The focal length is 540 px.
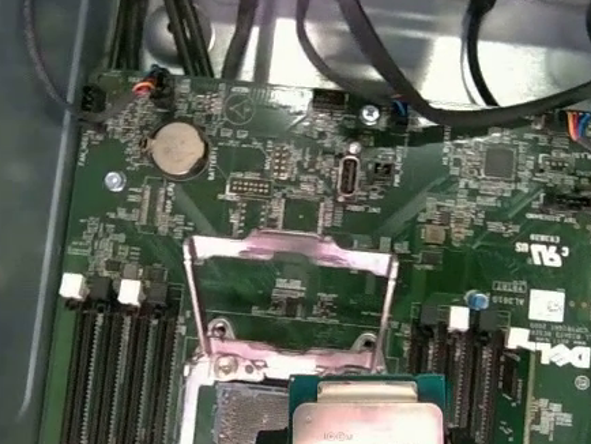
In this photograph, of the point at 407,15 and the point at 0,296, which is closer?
the point at 0,296

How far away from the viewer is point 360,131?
8.21 inches

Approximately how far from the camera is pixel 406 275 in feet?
0.66

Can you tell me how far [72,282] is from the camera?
191 millimetres

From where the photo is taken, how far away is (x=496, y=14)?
22.2cm

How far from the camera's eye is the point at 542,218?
0.20 meters

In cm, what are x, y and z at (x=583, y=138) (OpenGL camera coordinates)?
(10.3, 3.0, -18.5)

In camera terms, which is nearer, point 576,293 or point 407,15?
point 576,293

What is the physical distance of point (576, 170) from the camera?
202 mm

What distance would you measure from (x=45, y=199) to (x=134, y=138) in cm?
3.9

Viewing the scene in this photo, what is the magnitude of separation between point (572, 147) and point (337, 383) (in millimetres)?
132

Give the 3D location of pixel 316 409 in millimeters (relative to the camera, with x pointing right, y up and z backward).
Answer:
(6, -52, -149)

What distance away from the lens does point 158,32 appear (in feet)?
0.76

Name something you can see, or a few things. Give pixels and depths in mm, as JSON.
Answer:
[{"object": "board", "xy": [313, 188], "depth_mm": 208}, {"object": "cover", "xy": [290, 243], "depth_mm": 152}]

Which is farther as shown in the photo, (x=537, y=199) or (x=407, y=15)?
(x=407, y=15)

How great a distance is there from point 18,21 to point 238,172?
0.281 feet

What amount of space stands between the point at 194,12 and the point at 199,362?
0.458 feet

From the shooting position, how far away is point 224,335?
0.20m
